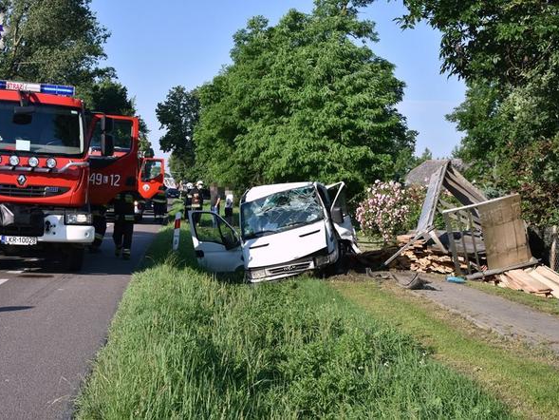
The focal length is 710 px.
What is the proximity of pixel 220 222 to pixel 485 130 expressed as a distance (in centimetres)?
3026

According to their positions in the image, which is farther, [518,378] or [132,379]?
[518,378]

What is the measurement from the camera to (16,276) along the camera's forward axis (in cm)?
1228

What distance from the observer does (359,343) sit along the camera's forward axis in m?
7.34

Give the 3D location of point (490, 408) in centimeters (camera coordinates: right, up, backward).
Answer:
(164, -154, -555)

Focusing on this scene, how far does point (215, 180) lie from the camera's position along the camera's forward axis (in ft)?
183

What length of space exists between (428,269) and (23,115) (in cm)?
916

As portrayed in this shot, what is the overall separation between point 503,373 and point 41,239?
7956mm

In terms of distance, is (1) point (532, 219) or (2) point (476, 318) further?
(1) point (532, 219)

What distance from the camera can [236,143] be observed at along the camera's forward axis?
47.7 metres

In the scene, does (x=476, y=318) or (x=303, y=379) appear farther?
(x=476, y=318)

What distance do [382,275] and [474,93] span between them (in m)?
43.4

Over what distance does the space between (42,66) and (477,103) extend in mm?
30649

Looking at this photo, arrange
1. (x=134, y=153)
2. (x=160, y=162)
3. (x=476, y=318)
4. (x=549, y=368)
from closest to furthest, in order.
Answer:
1. (x=549, y=368)
2. (x=476, y=318)
3. (x=134, y=153)
4. (x=160, y=162)

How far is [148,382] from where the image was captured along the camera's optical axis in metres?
5.04

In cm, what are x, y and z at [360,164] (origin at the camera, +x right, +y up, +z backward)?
(397, 222, -3508)

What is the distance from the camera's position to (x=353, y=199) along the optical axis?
102ft

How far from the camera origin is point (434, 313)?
1049cm

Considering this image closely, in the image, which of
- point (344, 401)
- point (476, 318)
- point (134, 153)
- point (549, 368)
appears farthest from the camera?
point (134, 153)

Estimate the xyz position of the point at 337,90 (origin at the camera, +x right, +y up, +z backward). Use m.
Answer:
(2.80, 5.75, -34.38)

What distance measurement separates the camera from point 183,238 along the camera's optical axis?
881 inches

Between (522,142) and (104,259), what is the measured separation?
943cm

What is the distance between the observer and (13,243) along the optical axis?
1158 cm
